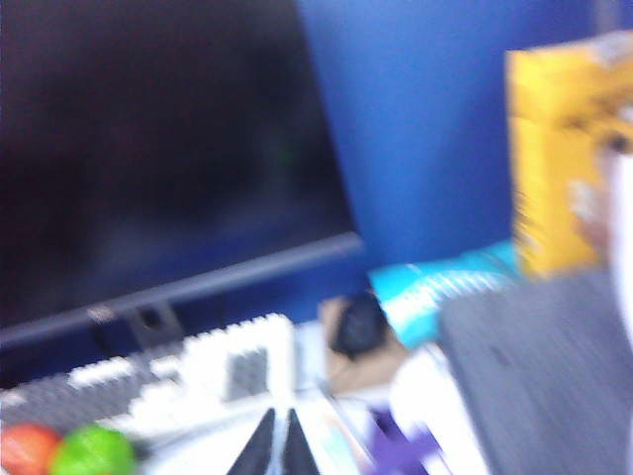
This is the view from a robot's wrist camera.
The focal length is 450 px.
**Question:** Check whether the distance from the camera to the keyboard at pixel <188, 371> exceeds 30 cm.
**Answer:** Yep

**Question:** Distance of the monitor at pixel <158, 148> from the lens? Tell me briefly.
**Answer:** Somewhere near 44.7 cm.

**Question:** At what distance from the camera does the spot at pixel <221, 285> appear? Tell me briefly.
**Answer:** Maybe 51.7 cm.

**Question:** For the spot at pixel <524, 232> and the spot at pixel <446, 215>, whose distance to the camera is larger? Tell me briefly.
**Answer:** That's the spot at pixel <446, 215>.

